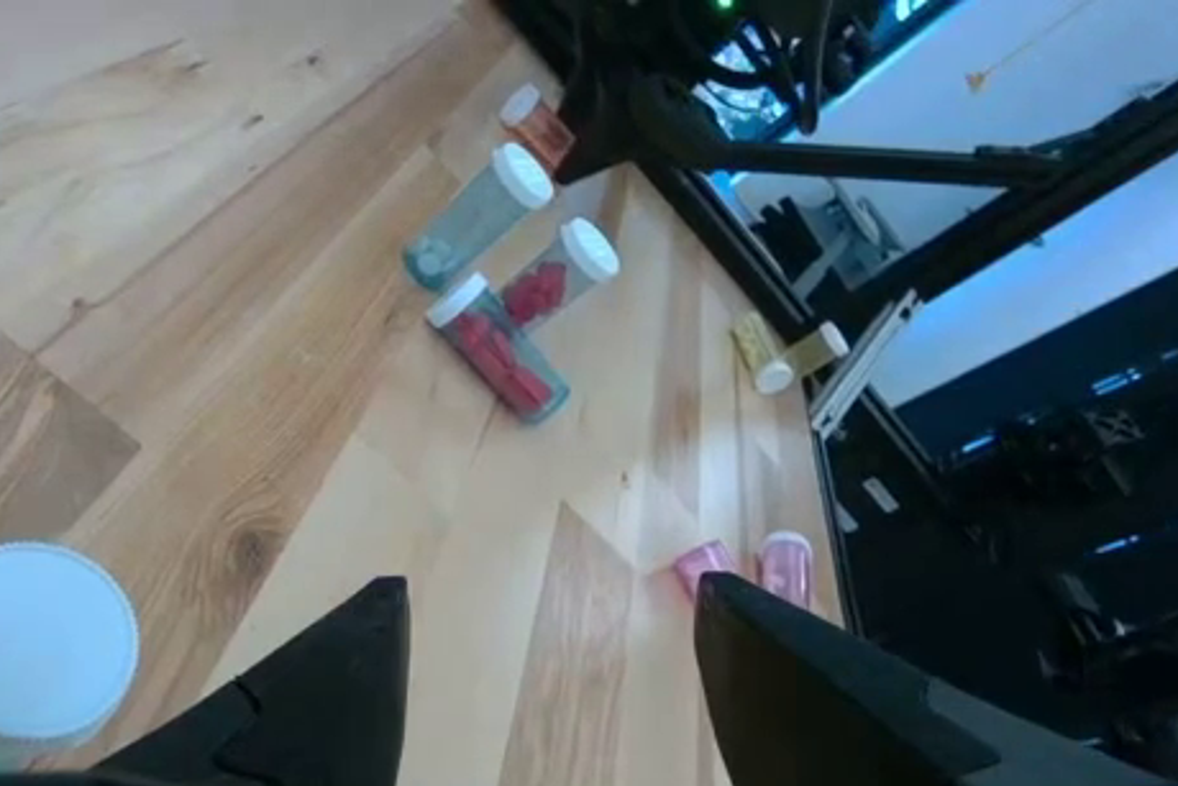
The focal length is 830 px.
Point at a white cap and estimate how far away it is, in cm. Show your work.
Position in the image: (516, 167)
Opposite edges: (497, 150), (548, 201)
Apparent size = √((548 - 497)² + (201 - 150)²) = 72 px
Physical size ≈ 2.6 cm
Distance = focal length · physical size / apparent size = 830 · 2.6 / 72 = 30.0 cm
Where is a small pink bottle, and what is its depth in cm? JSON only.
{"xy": [784, 551], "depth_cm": 43.3}
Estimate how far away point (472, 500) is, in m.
0.29
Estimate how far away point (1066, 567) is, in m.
0.76
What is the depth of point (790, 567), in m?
0.43
